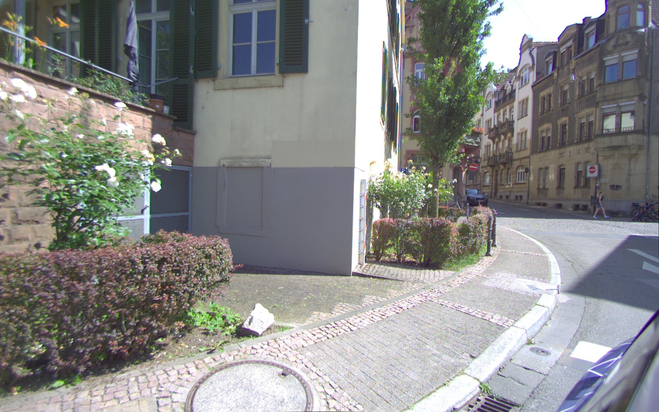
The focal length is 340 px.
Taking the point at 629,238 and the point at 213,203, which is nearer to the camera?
the point at 213,203

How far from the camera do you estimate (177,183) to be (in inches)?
245

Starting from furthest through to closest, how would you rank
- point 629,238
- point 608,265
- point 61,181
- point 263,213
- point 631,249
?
1. point 629,238
2. point 631,249
3. point 608,265
4. point 263,213
5. point 61,181

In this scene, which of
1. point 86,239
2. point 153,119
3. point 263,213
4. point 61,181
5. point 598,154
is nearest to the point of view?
point 61,181

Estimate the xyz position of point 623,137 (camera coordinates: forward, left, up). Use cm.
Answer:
(2280, -1994, 415)

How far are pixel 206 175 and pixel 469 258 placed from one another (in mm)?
5330

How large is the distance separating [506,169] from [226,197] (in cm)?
4246

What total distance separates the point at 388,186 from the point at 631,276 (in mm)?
4917

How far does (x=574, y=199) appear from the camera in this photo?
27597mm

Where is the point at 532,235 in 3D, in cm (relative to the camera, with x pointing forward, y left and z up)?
(1267, -770, -121)

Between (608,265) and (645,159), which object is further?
(645,159)

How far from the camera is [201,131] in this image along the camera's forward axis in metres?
6.21

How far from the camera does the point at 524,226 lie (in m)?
15.9

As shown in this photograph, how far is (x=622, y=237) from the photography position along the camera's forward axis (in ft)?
40.2

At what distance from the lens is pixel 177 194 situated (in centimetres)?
625

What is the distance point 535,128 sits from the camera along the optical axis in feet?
112

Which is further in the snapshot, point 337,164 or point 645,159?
point 645,159

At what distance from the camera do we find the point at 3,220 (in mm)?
3368

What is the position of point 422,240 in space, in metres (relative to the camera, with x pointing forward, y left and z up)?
(6.30, -1.79, -0.67)

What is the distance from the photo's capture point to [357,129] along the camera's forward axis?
562 centimetres

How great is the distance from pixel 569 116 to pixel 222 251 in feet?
107

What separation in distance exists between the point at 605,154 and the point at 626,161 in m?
1.25

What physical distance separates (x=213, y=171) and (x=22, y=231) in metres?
2.99
